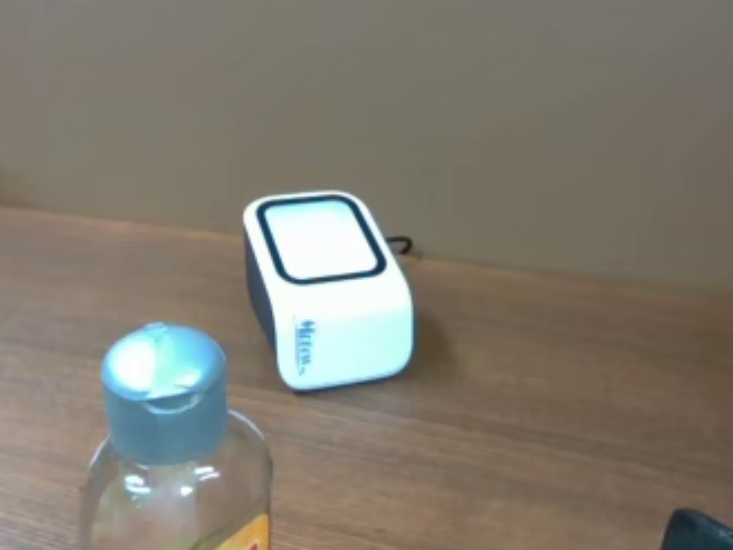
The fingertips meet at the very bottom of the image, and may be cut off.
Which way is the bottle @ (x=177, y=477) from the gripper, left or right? left
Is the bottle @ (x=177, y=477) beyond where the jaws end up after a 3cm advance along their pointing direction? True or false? true
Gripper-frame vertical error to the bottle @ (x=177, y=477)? down by 5.0cm
